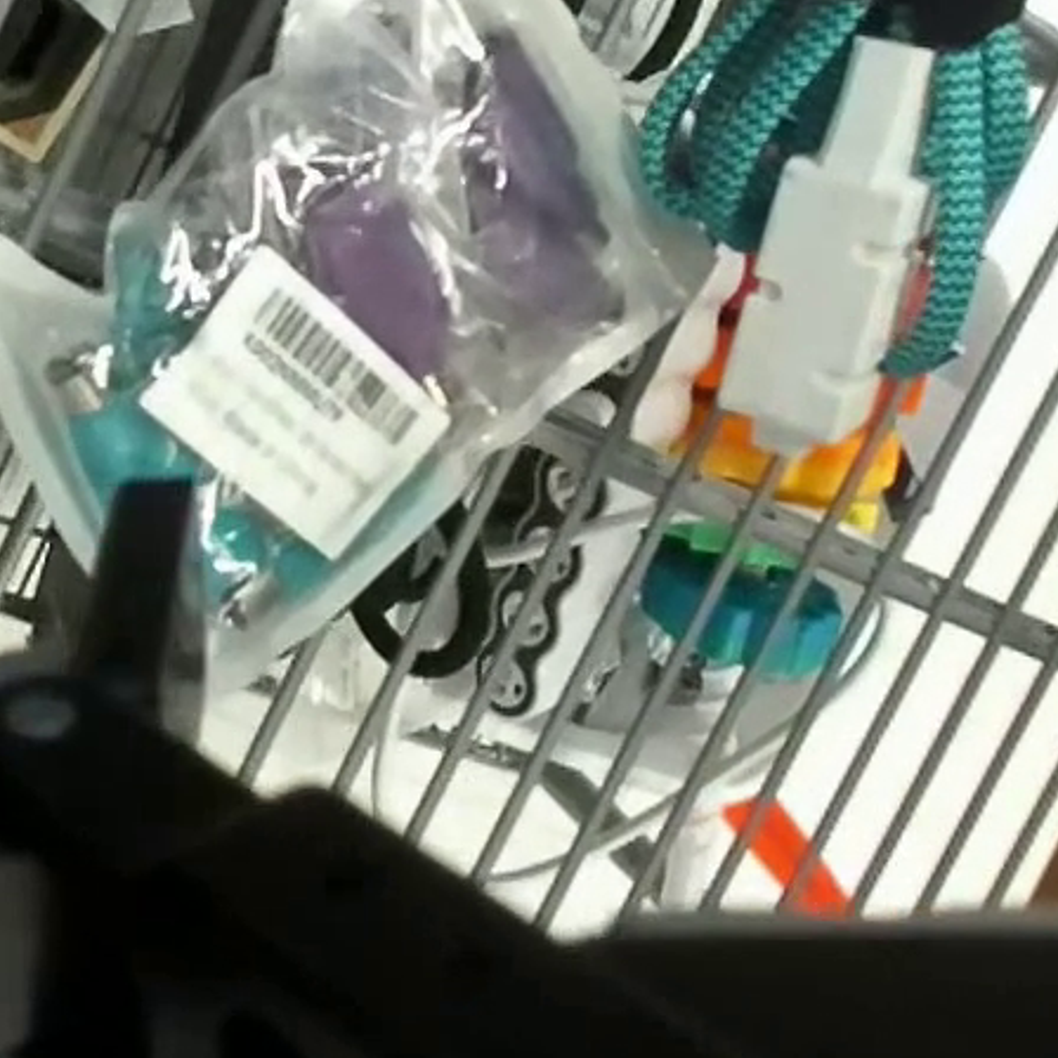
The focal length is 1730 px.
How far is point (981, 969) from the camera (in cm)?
9.3
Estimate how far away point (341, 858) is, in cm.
9.2
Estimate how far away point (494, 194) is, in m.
0.306
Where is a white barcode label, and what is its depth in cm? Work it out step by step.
Position in the image: (284, 397)
Edge pixels: (232, 482), (357, 331)
Size in pixels = √((357 − 232)² + (482 − 331)²) = 196 px
True size ≈ 3.2 cm
Distance = focal length × true size / size in pixels = 1730 × 3.2 / 196 = 28.2 cm
